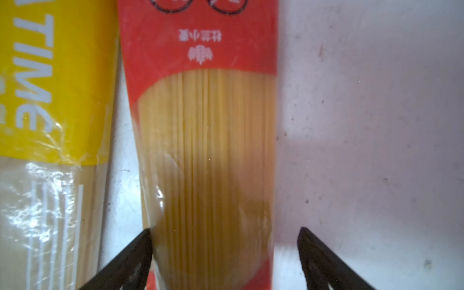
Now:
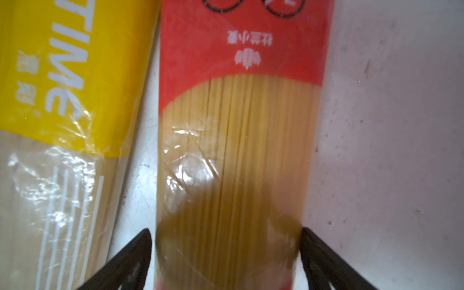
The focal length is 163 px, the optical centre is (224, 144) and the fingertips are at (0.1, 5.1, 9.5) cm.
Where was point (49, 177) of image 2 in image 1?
[28, 191]
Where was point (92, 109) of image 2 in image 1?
[63, 120]
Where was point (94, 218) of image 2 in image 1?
[78, 226]
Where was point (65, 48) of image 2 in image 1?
[29, 65]
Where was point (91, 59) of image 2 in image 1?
[56, 73]
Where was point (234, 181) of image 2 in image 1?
[202, 171]
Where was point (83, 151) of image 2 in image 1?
[59, 162]
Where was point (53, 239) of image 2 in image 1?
[38, 253]
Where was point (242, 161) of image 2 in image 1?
[207, 151]
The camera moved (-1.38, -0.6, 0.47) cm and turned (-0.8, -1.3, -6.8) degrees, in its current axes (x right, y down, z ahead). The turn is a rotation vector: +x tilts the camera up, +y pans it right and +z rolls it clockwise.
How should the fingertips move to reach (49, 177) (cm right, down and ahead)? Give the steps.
Same point in image 1: (28, 191)
Lens distortion: small
Corrected for the turn = (28, 191) rotated by (0.8, 1.3, 6.8) degrees = (33, 165)
Parallax in x = 33 - 49 = -16 px
Pixels from centre = 33 - 224 = -191 px
Depth = (focal length · move right - pixels from centre · move ahead) / parallax = (163 · (-1.38) - (-191) · 0.47) / (-16) = (-224.94 - (-89.77)) / (-16) = -135.17 / (-16) = 8.4 cm
Right of the camera = (x - centre x) · depth / focal length = (49 - 224) · 8.4 / 163 = -9.0 cm
Down from the camera = (y - centre y) · depth / focal length = (177 - 144) · 8.4 / 163 = 1.7 cm
From the fingertips = (right, down, depth) - fingertips = (-9.0, 1.7, 8.4) - (0.1, 5.1, 9.5) = (-9.1, -3.4, -1.1) cm
Is that point where the fingertips would close? no
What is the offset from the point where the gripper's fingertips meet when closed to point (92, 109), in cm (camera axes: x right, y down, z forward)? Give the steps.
Same point in image 1: (63, 120)
Lens distortion: small
Corrected for the turn = (63, 120) rotated by (0.8, 1.3, 6.8) degrees = (74, 100)
Parallax in x = 74 - 92 = -18 px
Pixels from centre = 74 - 224 = -150 px
Depth = (focal length · move right - pixels from centre · move ahead) / parallax = (163 · (-1.38) - (-150) · 0.47) / (-18) = (-224.94 - (-70.5)) / (-18) = -154.44 / (-18) = 8.6 cm
Right of the camera = (x - centre x) · depth / focal length = (92 - 224) · 8.6 / 163 = -7.0 cm
Down from the camera = (y - centre y) · depth / focal length = (109 - 144) · 8.6 / 163 = -1.8 cm
From the fingertips = (right, down, depth) - fingertips = (-7.0, -1.8, 8.6) - (0.1, 5.1, 9.5) = (-7.1, -6.9, -0.9) cm
Is that point where the fingertips would close? no
